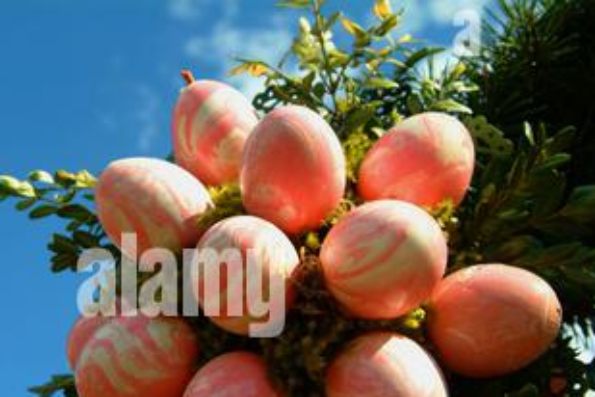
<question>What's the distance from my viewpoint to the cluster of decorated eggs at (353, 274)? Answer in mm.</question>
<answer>I'd say 590 mm.</answer>
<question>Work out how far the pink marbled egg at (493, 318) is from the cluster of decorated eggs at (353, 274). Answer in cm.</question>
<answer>Somewhere around 6.5 cm.</answer>
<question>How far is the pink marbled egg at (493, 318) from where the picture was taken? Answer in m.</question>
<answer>Approximately 0.608 m.</answer>
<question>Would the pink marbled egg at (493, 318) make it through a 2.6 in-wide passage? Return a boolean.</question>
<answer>True</answer>
